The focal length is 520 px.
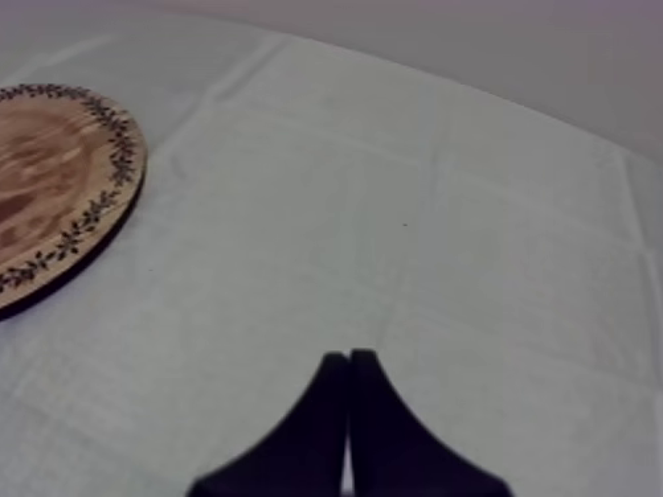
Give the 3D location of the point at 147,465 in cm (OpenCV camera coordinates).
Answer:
(-9.6, 11.1, 23.6)

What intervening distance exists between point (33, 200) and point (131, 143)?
0.096 m

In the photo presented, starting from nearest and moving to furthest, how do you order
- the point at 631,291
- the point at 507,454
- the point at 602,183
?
the point at 507,454 < the point at 631,291 < the point at 602,183

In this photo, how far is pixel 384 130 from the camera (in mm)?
489

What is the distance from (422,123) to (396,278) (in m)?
0.219

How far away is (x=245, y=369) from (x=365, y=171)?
0.218m

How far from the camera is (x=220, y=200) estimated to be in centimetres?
38.4

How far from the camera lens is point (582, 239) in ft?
1.406

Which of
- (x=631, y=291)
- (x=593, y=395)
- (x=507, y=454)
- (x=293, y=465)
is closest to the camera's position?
(x=293, y=465)

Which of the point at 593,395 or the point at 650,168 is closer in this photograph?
the point at 593,395

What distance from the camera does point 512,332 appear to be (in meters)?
0.342

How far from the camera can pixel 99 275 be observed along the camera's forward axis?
316 millimetres

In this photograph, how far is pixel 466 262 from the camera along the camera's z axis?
1.252ft

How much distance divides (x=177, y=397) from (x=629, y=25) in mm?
606

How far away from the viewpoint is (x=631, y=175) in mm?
529

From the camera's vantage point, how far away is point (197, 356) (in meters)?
0.290

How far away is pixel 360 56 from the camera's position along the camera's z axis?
59.6 centimetres

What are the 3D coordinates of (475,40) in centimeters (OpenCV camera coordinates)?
(17.0, -25.1, 56.3)

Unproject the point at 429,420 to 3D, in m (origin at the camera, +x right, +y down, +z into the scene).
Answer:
(0.056, 0.101, 0.284)

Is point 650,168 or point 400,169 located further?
point 650,168

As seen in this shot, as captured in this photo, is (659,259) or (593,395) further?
(659,259)

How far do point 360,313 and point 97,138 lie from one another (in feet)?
0.870

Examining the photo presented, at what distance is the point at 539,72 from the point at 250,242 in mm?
424
